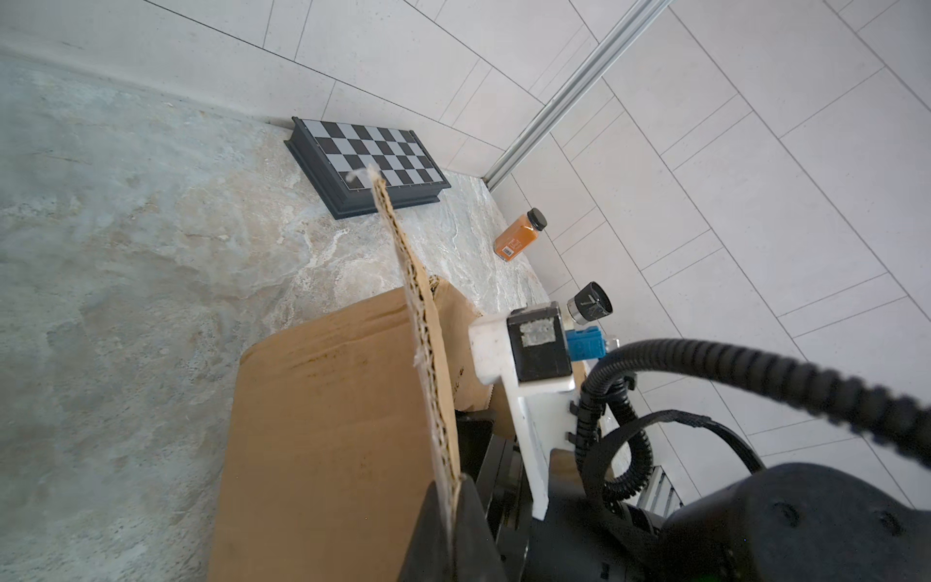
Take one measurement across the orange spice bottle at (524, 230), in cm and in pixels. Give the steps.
Physical span ≈ 11.3 cm
Edge pixels: (498, 255), (542, 214)
Apparent span = sqrt((542 - 498)^2 + (255 - 214)^2) = 60 px
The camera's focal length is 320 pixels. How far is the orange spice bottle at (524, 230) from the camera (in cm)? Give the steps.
Depth = focal length * physical span / apparent span = 320 * 11.3 / 60 = 60.3 cm
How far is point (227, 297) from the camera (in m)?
0.30
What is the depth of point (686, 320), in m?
0.64
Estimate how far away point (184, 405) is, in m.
0.25
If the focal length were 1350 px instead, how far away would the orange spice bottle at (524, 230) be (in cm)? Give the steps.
Depth = focal length * physical span / apparent span = 1350 * 11.3 / 60 = 254.3 cm
